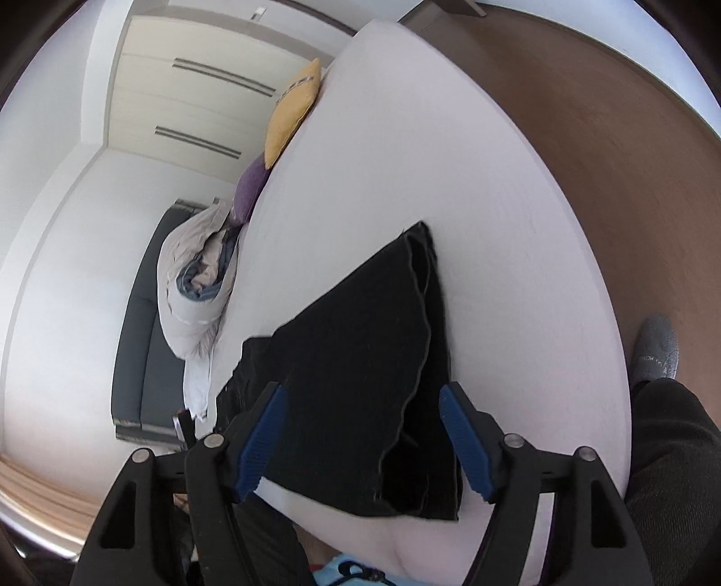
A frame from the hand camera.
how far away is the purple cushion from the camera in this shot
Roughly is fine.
Looks like 110 centimeters.
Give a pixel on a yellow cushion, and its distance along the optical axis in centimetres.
column 293, row 117, 81 centimeters
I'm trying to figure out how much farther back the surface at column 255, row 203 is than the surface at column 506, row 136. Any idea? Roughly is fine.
I'd say 98 centimeters.
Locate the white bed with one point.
column 406, row 189
